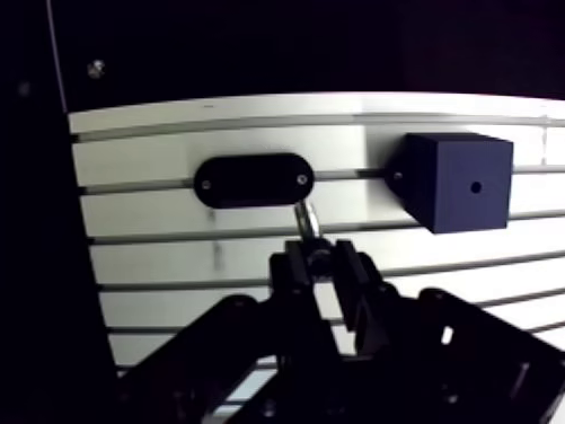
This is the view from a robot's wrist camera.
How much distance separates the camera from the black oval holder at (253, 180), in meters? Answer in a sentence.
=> The camera sees the black oval holder at (253, 180) at a depth of 0.369 meters.
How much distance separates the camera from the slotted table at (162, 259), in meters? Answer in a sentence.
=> The camera sees the slotted table at (162, 259) at a depth of 0.405 meters.
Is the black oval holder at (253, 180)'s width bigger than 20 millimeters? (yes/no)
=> Yes
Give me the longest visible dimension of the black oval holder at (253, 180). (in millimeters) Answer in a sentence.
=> In the real world, the longest dimension of the black oval holder at (253, 180) is about 106 millimeters.
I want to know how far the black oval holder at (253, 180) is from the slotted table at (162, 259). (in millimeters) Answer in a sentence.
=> The distance of the black oval holder at (253, 180) from the slotted table at (162, 259) is about 116 millimeters.
